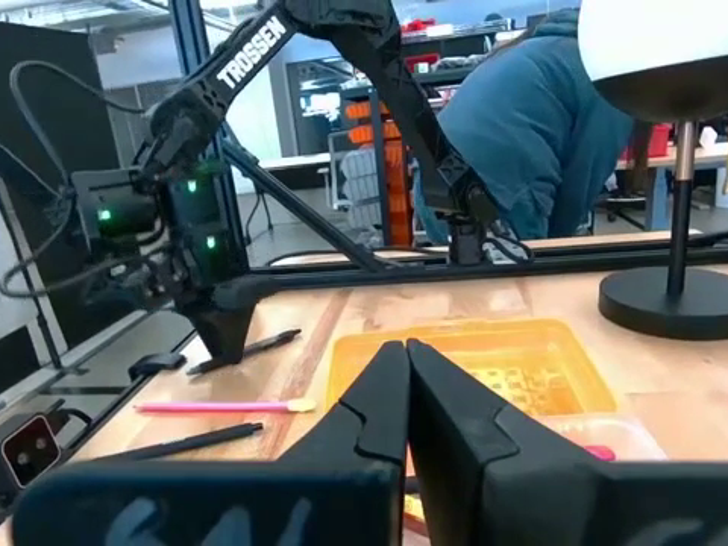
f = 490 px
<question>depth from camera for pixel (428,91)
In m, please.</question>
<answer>It's 2.242 metres away.</answer>
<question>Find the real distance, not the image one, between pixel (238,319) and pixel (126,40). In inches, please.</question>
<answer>They're about 188.2 inches apart.</answer>
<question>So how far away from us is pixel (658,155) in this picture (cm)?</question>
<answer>It's about 211.6 centimetres away.</answer>
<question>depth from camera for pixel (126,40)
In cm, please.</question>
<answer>It's roughly 430.5 centimetres from the lens.</answer>
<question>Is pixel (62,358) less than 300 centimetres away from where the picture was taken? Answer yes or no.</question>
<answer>Yes</answer>
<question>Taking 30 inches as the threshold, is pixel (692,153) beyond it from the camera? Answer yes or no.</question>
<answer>No</answer>
